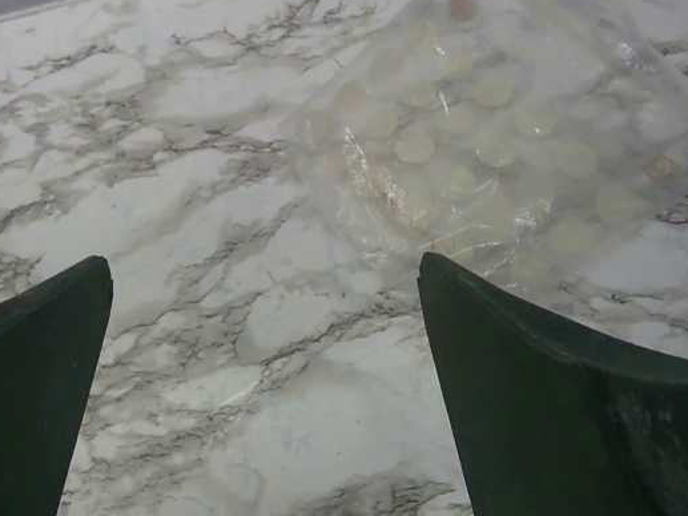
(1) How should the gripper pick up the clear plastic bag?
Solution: Gently pinch a loose fold
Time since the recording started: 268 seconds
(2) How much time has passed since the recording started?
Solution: 268 seconds
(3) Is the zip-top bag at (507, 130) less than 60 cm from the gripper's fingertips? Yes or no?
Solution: yes
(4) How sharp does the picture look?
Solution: The picture is a bit soft and grainy, with fine details slightly blurred.
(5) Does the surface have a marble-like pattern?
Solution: Yes, with grey veins
